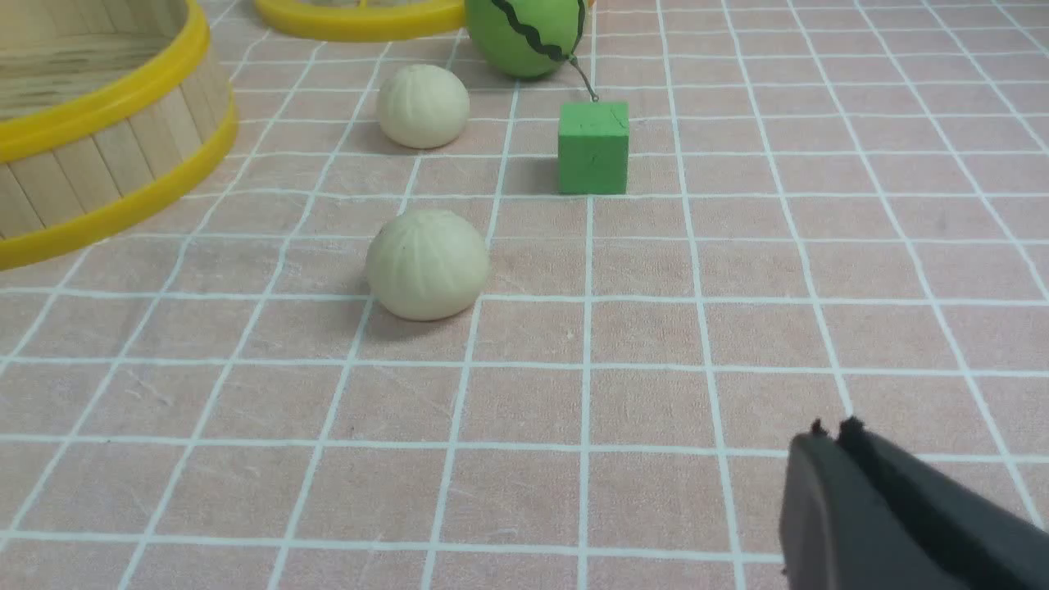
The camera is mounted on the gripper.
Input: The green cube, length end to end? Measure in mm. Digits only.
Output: 53
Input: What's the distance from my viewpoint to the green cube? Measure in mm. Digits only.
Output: 381
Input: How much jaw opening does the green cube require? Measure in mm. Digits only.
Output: 36
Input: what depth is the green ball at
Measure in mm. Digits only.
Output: 451
